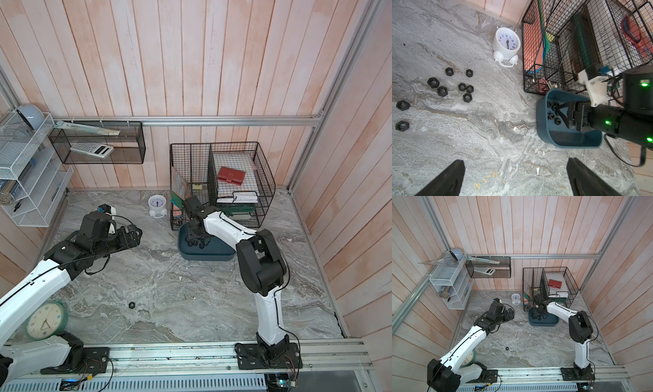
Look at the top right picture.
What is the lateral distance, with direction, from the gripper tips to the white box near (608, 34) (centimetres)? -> 27.1 cm to the right
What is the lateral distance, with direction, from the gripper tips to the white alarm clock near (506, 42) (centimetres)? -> 2.9 cm to the left
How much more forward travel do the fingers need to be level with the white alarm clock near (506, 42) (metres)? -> around 0.334 m
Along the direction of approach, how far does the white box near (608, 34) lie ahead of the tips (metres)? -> around 0.306 m
